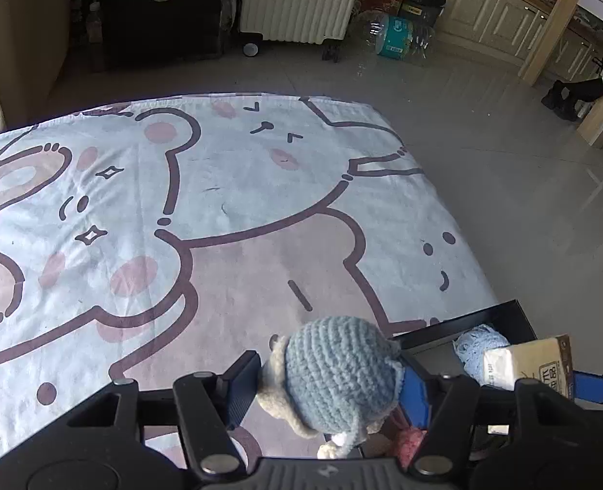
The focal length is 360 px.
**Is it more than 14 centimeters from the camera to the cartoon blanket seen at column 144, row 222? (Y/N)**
Y

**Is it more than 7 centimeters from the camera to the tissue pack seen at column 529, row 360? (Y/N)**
Y

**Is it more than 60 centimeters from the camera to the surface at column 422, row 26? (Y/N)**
Y

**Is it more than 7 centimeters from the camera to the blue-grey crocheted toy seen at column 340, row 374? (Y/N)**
Y

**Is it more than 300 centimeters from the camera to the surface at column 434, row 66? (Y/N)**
N

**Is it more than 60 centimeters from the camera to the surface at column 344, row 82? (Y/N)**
Y

